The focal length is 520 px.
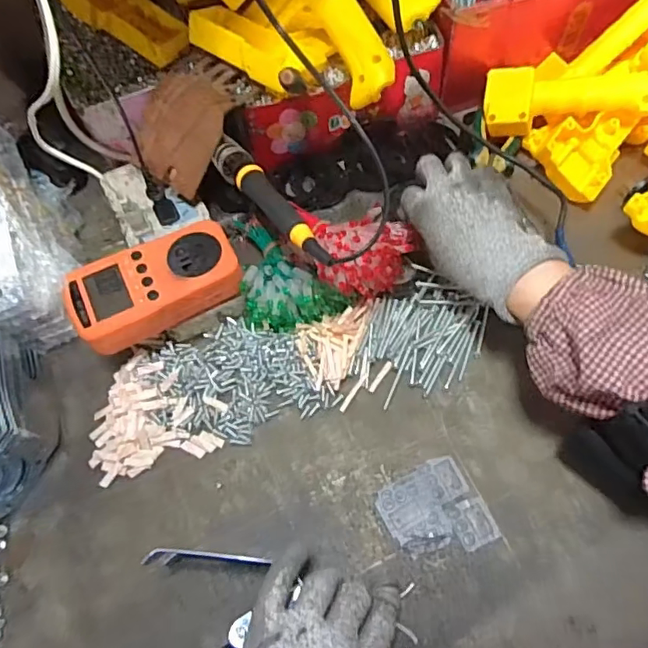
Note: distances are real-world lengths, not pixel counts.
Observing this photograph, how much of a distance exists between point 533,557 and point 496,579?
3.1 cm

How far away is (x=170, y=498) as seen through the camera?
15.90 inches

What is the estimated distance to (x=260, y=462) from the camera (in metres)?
0.412

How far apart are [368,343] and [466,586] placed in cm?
19.8

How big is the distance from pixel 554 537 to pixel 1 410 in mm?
407

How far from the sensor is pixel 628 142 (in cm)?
53.0

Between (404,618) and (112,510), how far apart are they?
0.737 feet

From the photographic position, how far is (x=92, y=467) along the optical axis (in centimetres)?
41.6

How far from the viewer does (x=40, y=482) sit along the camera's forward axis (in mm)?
417

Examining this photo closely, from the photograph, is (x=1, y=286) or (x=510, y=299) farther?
(x=1, y=286)

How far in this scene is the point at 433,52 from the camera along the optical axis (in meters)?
0.510

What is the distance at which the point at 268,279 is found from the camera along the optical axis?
437 millimetres

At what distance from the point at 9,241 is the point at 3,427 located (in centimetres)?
13.5

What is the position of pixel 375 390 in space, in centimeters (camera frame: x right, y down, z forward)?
(4.4, 5.6, 42.7)

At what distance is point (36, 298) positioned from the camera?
424 millimetres

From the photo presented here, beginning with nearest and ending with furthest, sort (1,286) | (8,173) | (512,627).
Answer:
(512,627) → (1,286) → (8,173)

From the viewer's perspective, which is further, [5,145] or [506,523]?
[5,145]

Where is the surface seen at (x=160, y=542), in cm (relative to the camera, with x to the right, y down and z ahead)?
(-11.6, 16.0, 39.0)

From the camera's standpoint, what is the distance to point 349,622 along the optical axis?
0.957 ft

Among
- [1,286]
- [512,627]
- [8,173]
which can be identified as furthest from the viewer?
[8,173]

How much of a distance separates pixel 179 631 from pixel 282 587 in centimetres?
11.7

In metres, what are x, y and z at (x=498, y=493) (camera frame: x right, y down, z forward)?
(0.133, 0.128, 0.379)

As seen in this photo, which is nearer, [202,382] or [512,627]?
[512,627]
